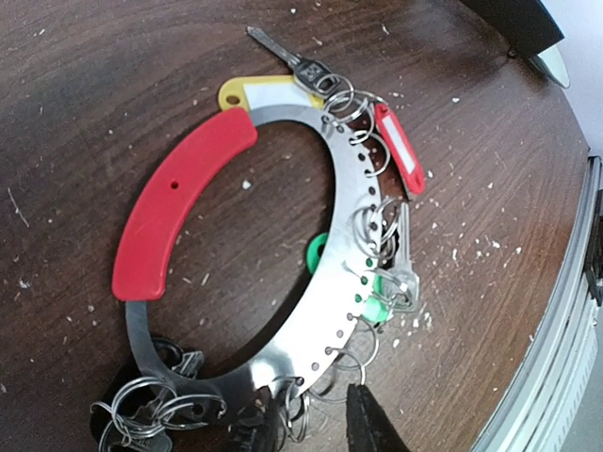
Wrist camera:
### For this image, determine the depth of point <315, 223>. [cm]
around 12.9 centimeters

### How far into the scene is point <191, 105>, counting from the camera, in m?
around 0.114 meters

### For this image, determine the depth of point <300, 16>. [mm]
around 147 millimeters

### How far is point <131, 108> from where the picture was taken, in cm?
around 10.3 centimeters

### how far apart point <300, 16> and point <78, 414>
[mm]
around 209 millimeters

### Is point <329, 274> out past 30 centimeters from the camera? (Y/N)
N

